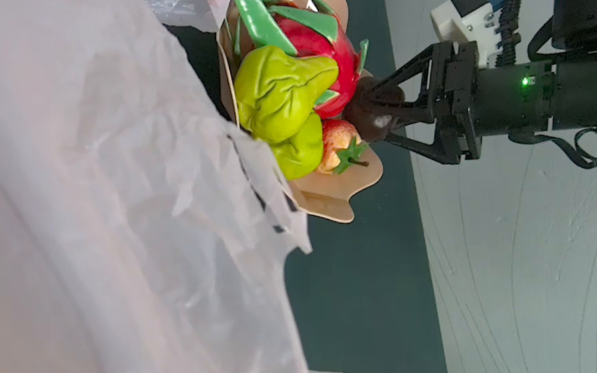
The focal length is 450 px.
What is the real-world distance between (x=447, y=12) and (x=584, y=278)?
419 mm

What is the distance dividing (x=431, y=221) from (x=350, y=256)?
27.1cm

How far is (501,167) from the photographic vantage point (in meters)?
0.745

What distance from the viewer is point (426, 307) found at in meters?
0.709

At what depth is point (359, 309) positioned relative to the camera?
0.556 metres

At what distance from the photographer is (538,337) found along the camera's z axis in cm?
71.0

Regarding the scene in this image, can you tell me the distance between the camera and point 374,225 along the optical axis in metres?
0.631

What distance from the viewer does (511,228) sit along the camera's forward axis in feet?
2.420

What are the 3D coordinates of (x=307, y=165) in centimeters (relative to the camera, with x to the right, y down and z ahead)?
(0.4, -1.5, 41.4)

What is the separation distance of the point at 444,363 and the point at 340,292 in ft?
0.976

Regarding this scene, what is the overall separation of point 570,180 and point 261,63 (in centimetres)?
51.9

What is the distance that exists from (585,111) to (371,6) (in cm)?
43.6

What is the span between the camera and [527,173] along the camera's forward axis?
0.731 metres

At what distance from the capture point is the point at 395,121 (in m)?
0.482

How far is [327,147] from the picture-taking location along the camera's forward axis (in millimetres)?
456

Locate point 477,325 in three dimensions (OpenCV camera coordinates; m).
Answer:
(0.268, 0.207, 0.748)

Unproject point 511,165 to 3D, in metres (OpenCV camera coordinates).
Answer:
(0.293, -0.019, 0.739)

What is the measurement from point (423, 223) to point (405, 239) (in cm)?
7.0
